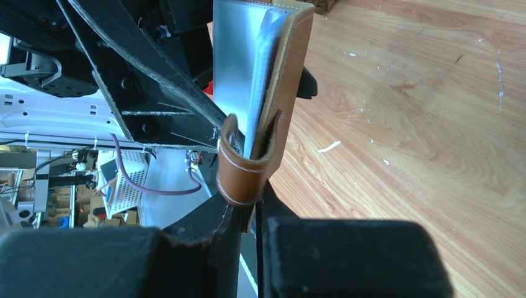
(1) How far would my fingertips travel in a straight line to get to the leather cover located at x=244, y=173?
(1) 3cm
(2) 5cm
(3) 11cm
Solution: 2
